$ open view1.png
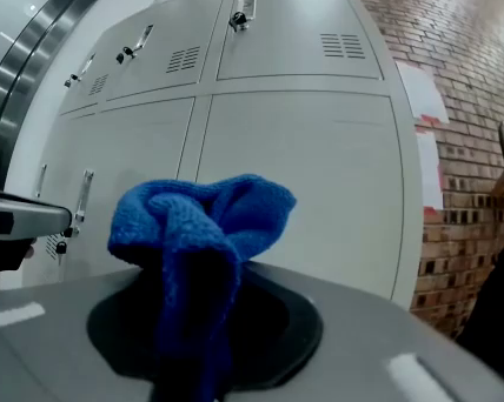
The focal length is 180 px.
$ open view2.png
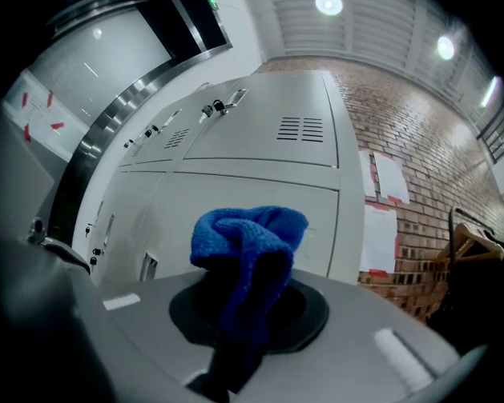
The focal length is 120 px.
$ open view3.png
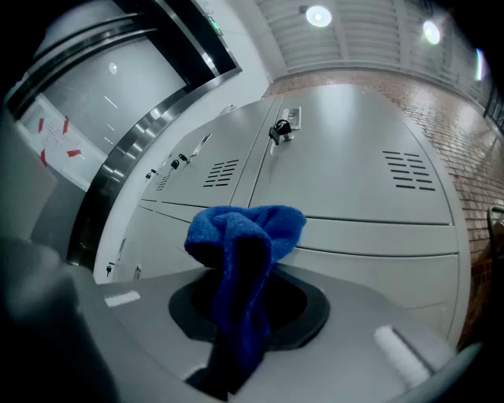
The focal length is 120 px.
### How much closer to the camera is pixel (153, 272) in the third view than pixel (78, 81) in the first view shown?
6.4 inches

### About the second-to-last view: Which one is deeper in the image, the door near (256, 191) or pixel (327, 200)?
The door near (256, 191)

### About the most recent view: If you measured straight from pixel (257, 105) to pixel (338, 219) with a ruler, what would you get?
17.5 inches

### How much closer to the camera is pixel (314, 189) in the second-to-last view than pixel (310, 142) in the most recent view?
1.7 inches

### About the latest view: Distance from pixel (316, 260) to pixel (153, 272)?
10.9 inches

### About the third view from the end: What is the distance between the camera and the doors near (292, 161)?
8.5 inches

